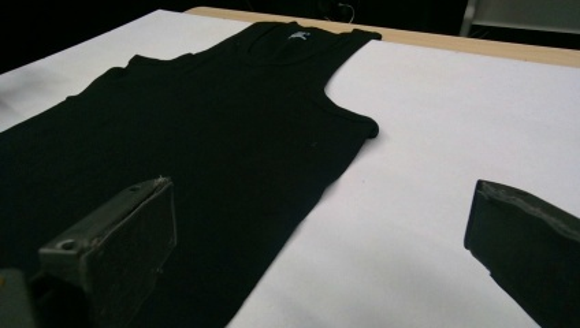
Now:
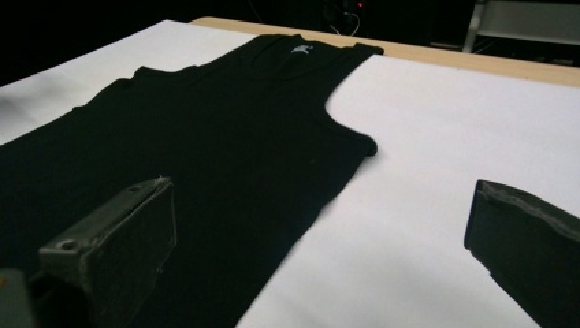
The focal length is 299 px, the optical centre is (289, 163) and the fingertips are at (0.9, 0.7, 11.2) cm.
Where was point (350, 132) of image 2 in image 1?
[351, 115]
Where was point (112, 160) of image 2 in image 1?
[109, 147]
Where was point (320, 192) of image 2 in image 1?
[322, 174]
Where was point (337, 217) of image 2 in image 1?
[339, 199]
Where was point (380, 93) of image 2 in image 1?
[380, 77]
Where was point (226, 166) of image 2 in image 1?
[225, 150]
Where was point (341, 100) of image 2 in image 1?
[340, 84]
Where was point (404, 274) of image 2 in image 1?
[403, 267]
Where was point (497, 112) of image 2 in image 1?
[497, 93]
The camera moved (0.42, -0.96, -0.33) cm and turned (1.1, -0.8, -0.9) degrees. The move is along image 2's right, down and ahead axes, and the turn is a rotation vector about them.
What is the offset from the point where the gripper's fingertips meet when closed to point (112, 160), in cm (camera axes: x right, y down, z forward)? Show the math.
In image 1: (109, 147)
Lens distortion: small
Corrected for the turn = (109, 147) rotated by (-1.1, 0.8, 0.9) degrees = (115, 150)
Disparity in y = 150 − 160 = -10 px
Pixels from centre = 150 − 163 = -13 px
Depth = (focal length × move down − pixels from centre × move ahead) ÷ disparity = (299 × (-0.96) − (-13) × (-0.33)) ÷ (-10) = (-287.04 − 4.29) ÷ (-10) = -291.33 ÷ (-10) = 29.1 cm
Right of the camera ≈ -17.4 cm
Down from the camera ≈ -0.3 cm
Offset = (right, down, depth) − fingertips = (-17.4, -0.3, 29.1) − (0.9, 0.7, 11.2) = (-18.3, -1.0, 17.9) cm
Between the fingers? no
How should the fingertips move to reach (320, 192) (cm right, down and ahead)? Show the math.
In image 1: (322, 174)
Lens distortion: small
Corrected for the turn = (322, 174) rotated by (-1.1, 0.8, 0.9) degrees = (326, 180)
Disparity in y = 180 − 192 = -12 px
Pixels from centre = 180 − 163 = 17 px
Depth = (focal length × move down − pixels from centre × move ahead) ÷ disparity = (299 × (-0.96) − 17 × (-0.33)) ÷ (-12) = (-287.04 − (-5.61)) ÷ (-12) = -281.43 ÷ (-12) = 23.5 cm
Right of the camera = (x − centre x) × depth ÷ focal length = (320 − 289) × 23.5 ÷ 299 = 2.4 cm
Down from the camera = (y − centre y) × depth ÷ focal length = (192 − 163) × 23.5 ÷ 299 = 2.3 cm
Offset = (right, down, depth) − fingertips = (2.4, 2.3, 23.5) − (0.9, 0.7, 11.2) = (1.5, 1.6, 12.3) cm
Between the fingers? no
